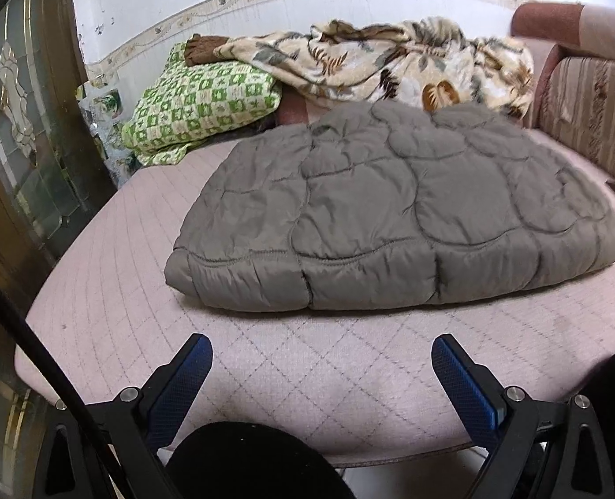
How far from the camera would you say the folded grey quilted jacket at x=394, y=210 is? 202 mm.
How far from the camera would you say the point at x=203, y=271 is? 212 mm.
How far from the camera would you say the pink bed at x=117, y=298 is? 302 mm.
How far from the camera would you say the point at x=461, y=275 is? 182 mm.
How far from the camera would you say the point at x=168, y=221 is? 445 mm.
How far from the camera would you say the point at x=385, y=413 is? 168 mm.
